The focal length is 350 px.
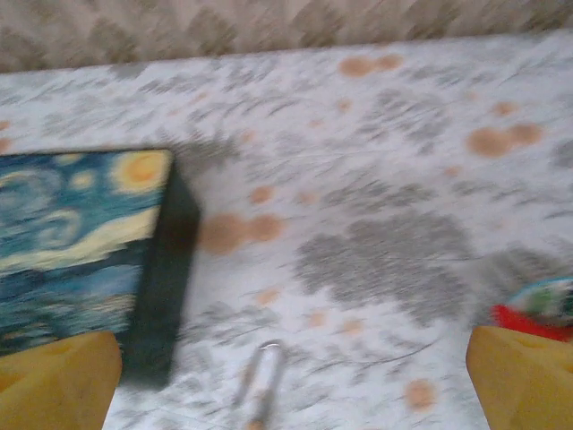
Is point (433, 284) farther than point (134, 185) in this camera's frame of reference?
Yes

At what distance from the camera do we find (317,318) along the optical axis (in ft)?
0.95

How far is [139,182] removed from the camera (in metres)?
0.27

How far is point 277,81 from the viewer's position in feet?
1.44

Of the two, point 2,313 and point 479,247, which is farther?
point 479,247

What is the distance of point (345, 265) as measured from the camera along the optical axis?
30.9cm

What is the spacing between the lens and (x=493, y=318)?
27.3cm

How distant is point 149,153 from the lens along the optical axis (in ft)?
0.93

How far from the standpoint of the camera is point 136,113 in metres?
0.44

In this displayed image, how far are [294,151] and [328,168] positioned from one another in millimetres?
44

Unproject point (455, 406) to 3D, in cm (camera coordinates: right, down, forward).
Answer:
(11.9, 13.7, 24.7)

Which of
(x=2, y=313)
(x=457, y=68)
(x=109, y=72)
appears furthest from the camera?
(x=109, y=72)

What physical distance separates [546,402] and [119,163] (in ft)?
0.97

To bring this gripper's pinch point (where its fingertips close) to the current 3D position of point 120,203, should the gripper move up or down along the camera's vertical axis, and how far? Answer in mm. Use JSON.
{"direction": "up", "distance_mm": 44}

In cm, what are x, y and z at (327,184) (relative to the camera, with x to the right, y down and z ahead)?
(3.8, -3.0, 35.3)

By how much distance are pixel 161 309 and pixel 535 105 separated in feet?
1.40

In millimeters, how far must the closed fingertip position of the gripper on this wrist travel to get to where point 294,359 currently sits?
198

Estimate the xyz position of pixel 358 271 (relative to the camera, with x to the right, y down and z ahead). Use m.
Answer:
(0.060, 0.050, 0.305)

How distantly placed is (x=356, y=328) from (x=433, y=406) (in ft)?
0.25

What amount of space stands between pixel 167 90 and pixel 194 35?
86mm

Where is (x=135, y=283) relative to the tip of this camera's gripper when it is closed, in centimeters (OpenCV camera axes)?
(-10.3, 1.0, 13.7)

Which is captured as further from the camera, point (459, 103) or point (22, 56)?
point (22, 56)

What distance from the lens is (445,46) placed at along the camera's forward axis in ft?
1.44

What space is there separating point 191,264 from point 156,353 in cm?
8.9

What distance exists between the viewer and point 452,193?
333mm

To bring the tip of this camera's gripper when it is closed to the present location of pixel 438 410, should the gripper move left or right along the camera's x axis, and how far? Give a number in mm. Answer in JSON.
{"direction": "right", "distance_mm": 105}

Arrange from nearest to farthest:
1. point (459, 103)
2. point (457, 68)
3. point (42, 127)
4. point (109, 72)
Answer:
point (459, 103) < point (457, 68) < point (42, 127) < point (109, 72)
